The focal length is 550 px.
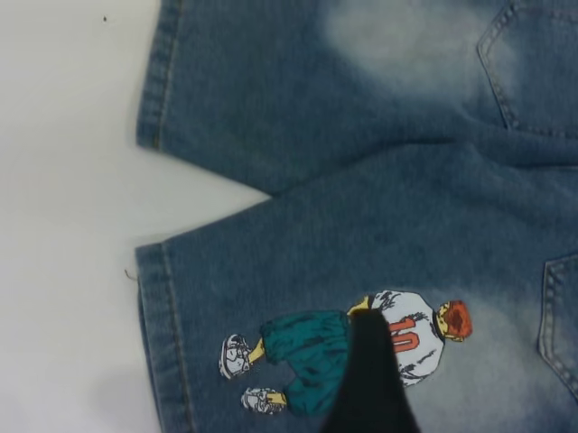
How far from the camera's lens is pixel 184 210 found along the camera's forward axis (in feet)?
1.153

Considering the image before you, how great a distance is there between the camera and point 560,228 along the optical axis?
1.292 ft

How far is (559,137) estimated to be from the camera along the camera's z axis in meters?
0.411

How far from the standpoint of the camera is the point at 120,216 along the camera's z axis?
34.1 centimetres

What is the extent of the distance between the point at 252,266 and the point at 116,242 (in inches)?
3.29

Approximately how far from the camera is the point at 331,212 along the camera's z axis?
1.215 feet

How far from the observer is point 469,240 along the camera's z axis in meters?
0.381

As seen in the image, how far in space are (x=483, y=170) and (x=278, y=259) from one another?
16.0cm

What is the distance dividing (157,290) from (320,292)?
0.100m

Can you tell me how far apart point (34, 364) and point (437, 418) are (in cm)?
23.5

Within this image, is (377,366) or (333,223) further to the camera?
(333,223)

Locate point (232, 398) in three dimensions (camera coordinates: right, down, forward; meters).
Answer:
(-0.035, 0.101, 0.318)

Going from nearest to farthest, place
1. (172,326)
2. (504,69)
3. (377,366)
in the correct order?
1. (377,366)
2. (172,326)
3. (504,69)

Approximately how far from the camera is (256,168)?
14.61 inches

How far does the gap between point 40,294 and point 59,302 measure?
0.011 meters

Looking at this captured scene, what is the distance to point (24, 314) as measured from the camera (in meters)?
0.311

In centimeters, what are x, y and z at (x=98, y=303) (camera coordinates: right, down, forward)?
(-11.3, 4.7, 32.1)

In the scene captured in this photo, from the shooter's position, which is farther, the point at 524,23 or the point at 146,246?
the point at 524,23

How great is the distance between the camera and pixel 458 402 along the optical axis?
0.346 metres

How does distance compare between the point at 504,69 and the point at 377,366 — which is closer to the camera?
the point at 377,366

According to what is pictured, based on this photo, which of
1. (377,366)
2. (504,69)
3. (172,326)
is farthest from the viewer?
(504,69)

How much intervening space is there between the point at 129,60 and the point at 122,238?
0.128 metres

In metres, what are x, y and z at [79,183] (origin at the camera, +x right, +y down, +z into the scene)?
(-0.133, -0.024, 0.343)
